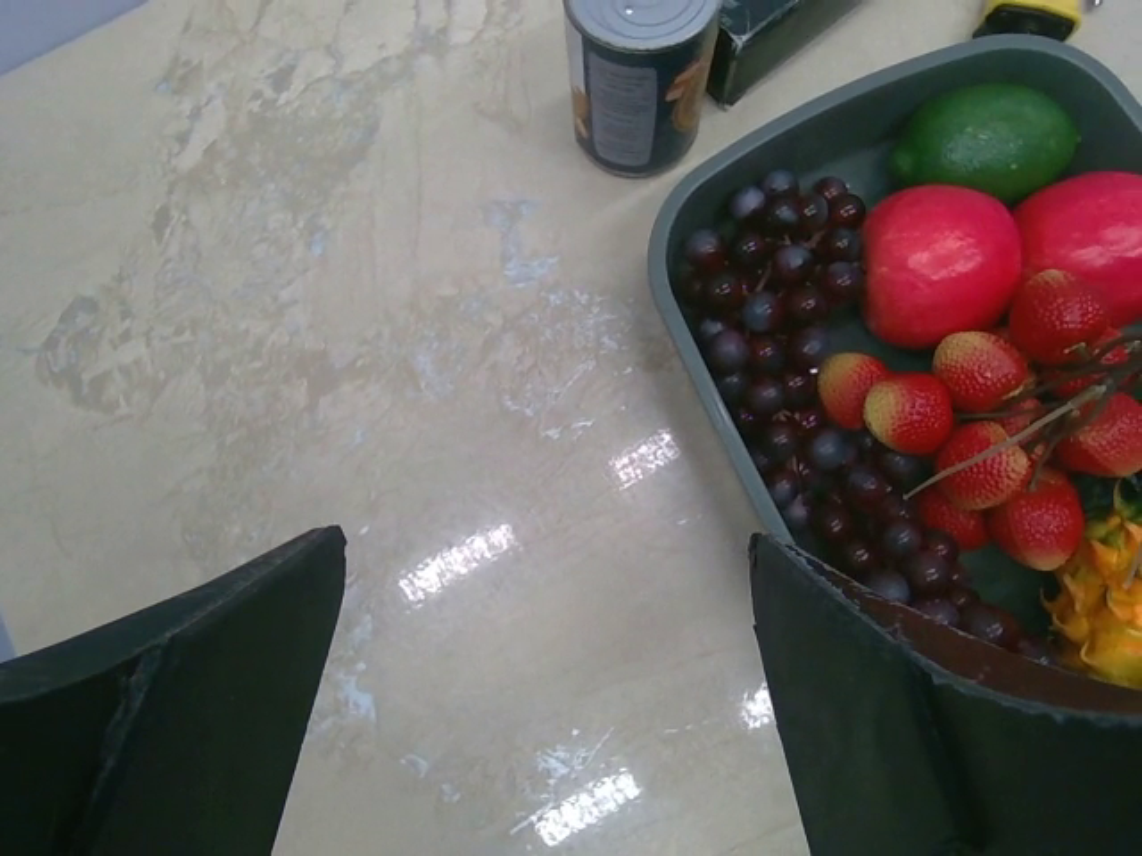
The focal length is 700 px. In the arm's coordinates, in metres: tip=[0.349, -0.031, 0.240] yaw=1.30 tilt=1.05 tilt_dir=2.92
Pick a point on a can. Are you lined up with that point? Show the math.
Can: at (639, 54)
Spot straight below the gripper: (597, 565)
Gap right in the image ~ 0.025 m
Gap up in the image ~ 0.218 m
Image right, in the arm's axes = (cos(yaw), sin(yaw)) = (cos(1.30), sin(1.30)) = (0.267, 0.964)
Image up, in the arm's axes = (-sin(yaw), cos(yaw)) = (-0.964, 0.267)
Move = gap right * image right + gap up * image up = 0.025 * (0.267, 0.964) + 0.218 * (-0.964, 0.267) = (-0.203, 0.082) m
Target = tip + move = (0.349, -0.031) + (-0.203, 0.082) = (0.146, 0.051) m
Length of the move = sqrt((-0.203)**2 + 0.082**2) = 0.219 m
Lined up (within 0.02 m)? 0.219 >= 0.02, so no
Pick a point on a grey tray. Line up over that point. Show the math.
Grey tray: at (843, 132)
Spot straight below the gripper: (597, 565)
Gap right in the image ~ 0.132 m
Gap up in the image ~ 0.221 m
Image right, in the arm's axes = (cos(yaw), sin(yaw)) = (cos(1.30), sin(1.30)) = (0.267, 0.964)
Image up, in the arm's axes = (-sin(yaw), cos(yaw)) = (-0.964, 0.267)
Move = gap right * image right + gap up * image up = 0.132 * (0.267, 0.964) + 0.221 * (-0.964, 0.267) = (-0.178, 0.186) m
Target = tip + move = (0.349, -0.031) + (-0.178, 0.186) = (0.171, 0.155) m
Length of the move = sqrt((-0.178)**2 + 0.186**2) = 0.257 m
Lined up to begin with (within 0.02 m)? 0.257 >= 0.02, so no
